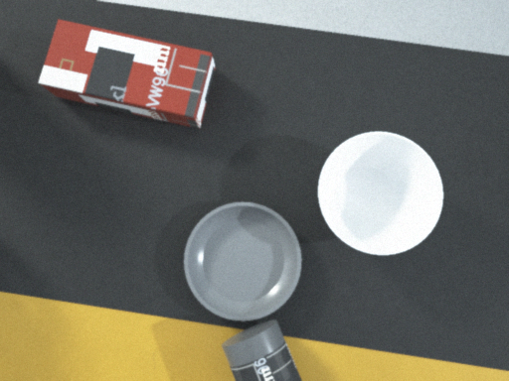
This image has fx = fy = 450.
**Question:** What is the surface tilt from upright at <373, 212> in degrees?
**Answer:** 90°.

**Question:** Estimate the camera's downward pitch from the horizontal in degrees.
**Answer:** 82°.

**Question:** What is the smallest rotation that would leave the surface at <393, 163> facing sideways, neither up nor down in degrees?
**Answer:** 28°.

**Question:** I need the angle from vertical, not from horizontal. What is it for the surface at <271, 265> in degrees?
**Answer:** 90°.

